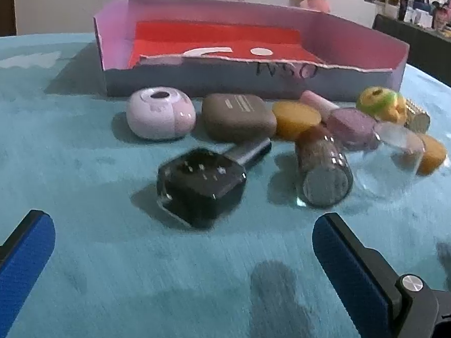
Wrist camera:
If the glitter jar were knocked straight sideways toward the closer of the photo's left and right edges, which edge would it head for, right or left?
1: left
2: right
2
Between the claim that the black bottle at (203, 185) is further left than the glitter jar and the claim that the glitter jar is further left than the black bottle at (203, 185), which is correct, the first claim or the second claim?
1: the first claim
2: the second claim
1
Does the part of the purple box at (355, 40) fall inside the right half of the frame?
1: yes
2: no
1
